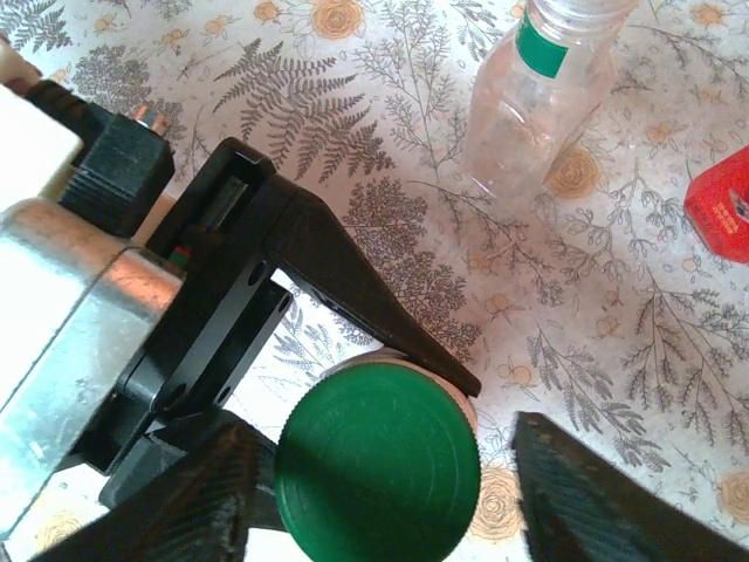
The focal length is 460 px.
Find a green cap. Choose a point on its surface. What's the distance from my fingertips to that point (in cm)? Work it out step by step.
Where the fingertips would meet: pixel (385, 437), depth ≈ 9.6 cm
Green cap: pixel (378, 467), depth ≈ 8.7 cm
Ahead = object depth − fingertip depth = 8.7 − 9.6 = -0.9 cm
Right of the fingertips ≈ -0.2 cm
Down from the fingertips ≈ 0.3 cm
Total distance = √(ahead² + right² + down²) = √((-0.9)² + (-0.2)² + 0.3²) = 1.0 cm
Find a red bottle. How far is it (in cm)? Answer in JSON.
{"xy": [716, 204], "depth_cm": 26.5}
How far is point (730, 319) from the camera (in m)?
0.281
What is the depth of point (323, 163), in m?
0.326
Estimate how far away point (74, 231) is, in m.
0.061
